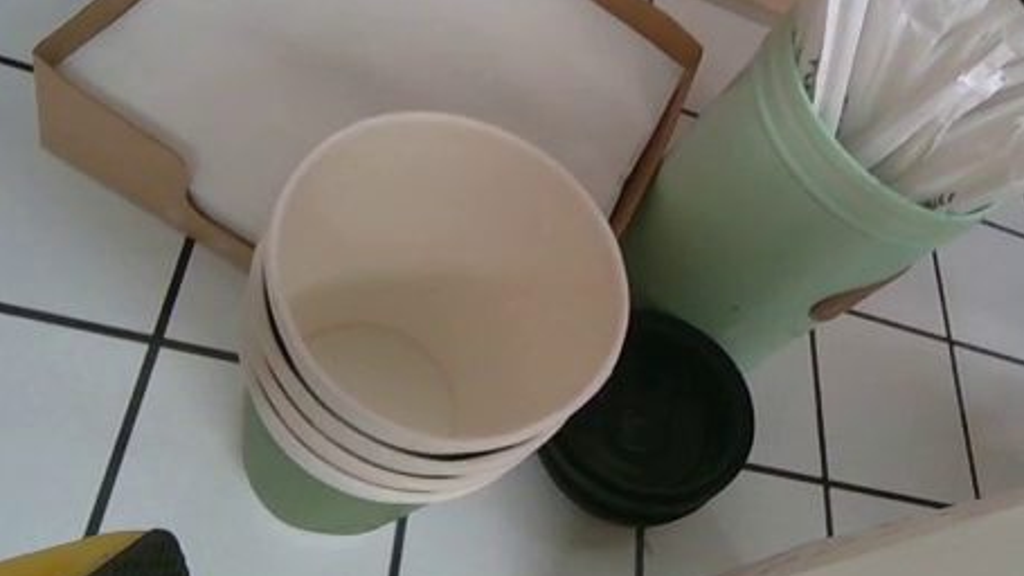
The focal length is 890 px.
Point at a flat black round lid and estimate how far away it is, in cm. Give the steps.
Position in the image: (658, 417)
Endpoints: (600, 519), (719, 346)
Size in the image = √((719 - 600)² + (519 - 346)²) = 210 px
Real size ≈ 8.8 cm
Depth = focal length × real size / size in the image = 890 × 8.8 / 210 = 37.3 cm
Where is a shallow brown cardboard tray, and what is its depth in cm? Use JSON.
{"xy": [97, 109], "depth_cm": 29.7}
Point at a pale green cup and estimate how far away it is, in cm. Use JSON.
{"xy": [791, 212], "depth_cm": 32.3}
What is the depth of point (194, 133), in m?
0.323
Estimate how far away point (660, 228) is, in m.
0.383
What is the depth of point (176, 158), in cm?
30.1
